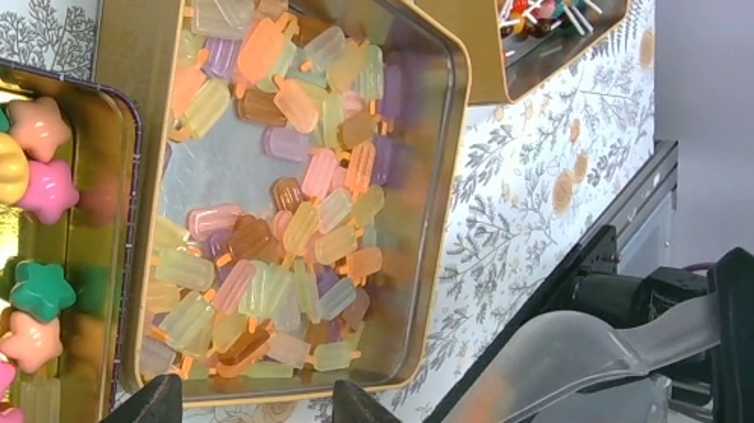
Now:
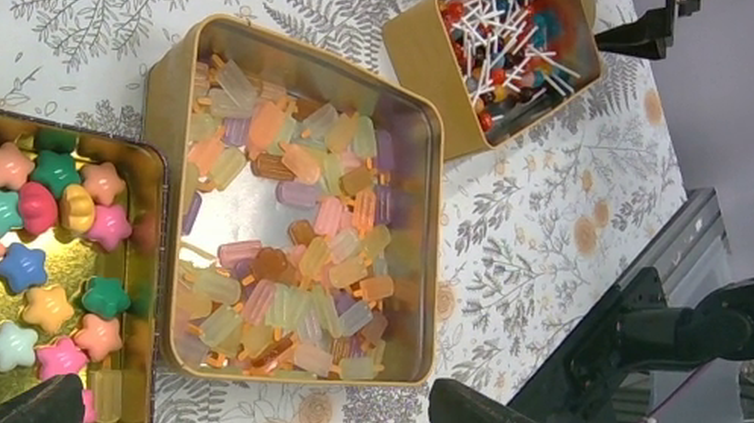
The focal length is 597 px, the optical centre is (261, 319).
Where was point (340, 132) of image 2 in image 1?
[345, 65]
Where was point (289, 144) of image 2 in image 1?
[284, 79]
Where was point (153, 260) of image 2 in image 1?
[111, 245]
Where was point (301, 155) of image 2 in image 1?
[297, 94]
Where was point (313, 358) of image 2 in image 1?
[288, 349]
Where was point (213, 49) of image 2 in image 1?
out of view
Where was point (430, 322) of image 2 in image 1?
[422, 312]
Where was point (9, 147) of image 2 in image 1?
out of view
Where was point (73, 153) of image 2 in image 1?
out of view
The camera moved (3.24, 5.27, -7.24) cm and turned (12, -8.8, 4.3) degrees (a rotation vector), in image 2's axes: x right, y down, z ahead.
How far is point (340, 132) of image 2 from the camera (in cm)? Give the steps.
In image 1: (345, 65)
Lens distortion: small
Without the rotation = (345, 65) rotated by (-12, 8.8, -4.3) degrees = (418, 189)
Shift in x = 418 − 340 = 78 px
Pixels from centre = 418 − 261 = 157 px
Depth = (focal length × move right − pixels from centre × move ahead) ÷ shift = (597 × 3.24 − 157 × (-7.24)) ÷ 78 = (1934.28 − (-1136.68)) ÷ 78 = 3070.96 ÷ 78 = 39.4 cm
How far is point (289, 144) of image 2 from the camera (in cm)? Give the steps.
In image 1: (284, 79)
Lens distortion: small
Without the rotation = (284, 79) rotated by (-12, 8.8, -4.3) degrees = (360, 208)
Shift in x = 360 − 289 = 71 px
Pixels from centre = 360 − 261 = 99 px
Depth = (focal length × move right − pixels from centre × move ahead) ÷ shift = (597 × 3.24 − 99 × (-7.24)) ÷ 71 = (1934.28 − (-716.76)) ÷ 71 = 2651.04 ÷ 71 = 37.3 cm
